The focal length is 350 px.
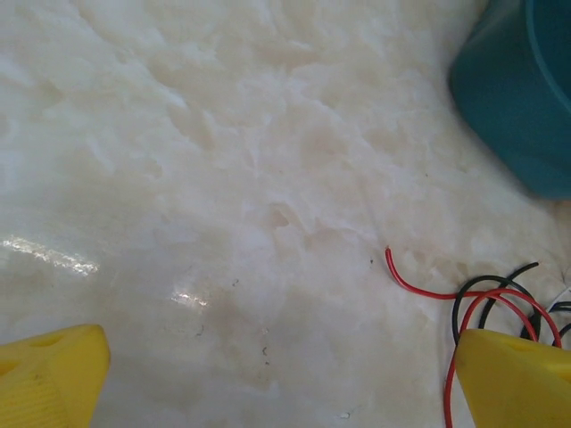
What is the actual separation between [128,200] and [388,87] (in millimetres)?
176

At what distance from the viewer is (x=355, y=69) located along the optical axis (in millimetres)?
223

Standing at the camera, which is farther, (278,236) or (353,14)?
(353,14)

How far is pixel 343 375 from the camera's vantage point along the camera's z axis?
18.7cm

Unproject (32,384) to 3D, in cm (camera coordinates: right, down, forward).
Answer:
(-4.8, 3.3, 6.8)

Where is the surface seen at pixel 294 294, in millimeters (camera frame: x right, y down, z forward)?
(8, 41, 184)

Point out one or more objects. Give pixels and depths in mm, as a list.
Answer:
- tabletop [223,178]: 180 mm
- teal bin [526,89]: 197 mm

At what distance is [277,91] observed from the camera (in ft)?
0.655

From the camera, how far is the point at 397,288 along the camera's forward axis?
0.209m

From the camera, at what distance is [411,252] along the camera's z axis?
0.711 feet

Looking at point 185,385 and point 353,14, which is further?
point 353,14

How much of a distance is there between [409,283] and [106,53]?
0.207 meters

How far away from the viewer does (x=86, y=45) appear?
165 mm

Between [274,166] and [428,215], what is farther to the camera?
[428,215]

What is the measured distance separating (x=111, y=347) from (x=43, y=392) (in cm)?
8.4

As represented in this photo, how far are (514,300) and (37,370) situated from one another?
275mm

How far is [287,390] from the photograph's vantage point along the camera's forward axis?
6.87 inches

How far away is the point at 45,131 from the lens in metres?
0.153
